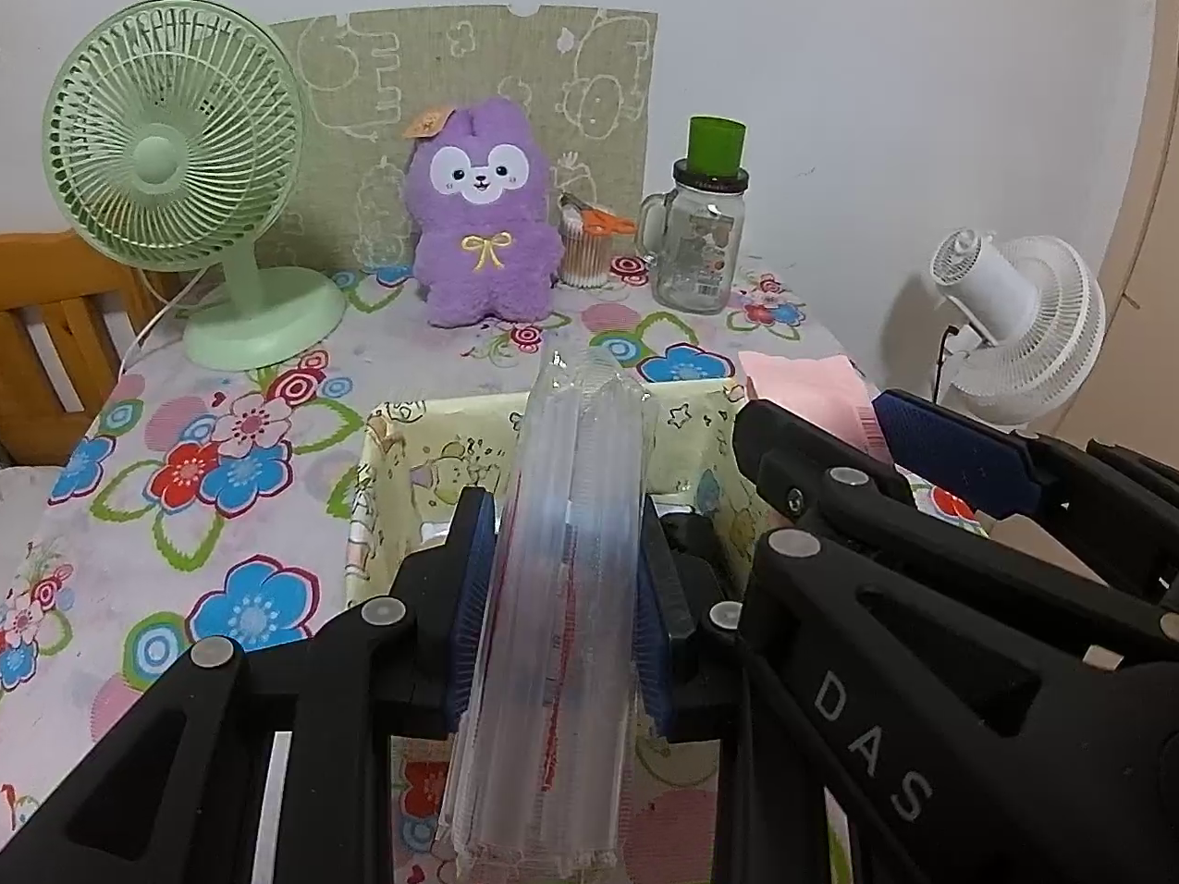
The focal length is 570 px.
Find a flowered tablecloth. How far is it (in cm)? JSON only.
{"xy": [192, 497], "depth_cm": 33.6}
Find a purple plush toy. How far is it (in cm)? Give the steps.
Pixel: (480, 225)
Opposite edges: (415, 222), (550, 205)
Span in the image = √((550 - 415)² + (222 - 205)²) = 136 px
Real span ≈ 12.6 cm
Distance = focal length × real span / span in the image = 570 × 12.6 / 136 = 52.8 cm
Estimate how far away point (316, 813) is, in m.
0.041
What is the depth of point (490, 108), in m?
0.525
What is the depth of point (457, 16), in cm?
48.5
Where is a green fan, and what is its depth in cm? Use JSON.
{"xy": [176, 165], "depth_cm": 31.1}
